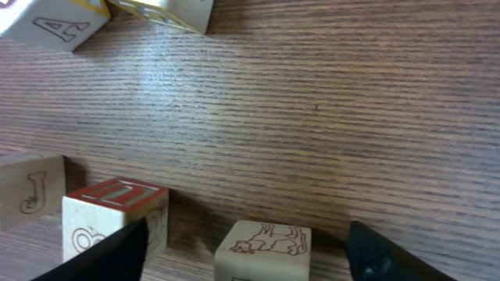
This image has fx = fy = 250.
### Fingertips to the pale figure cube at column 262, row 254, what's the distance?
About 0.015 meters.

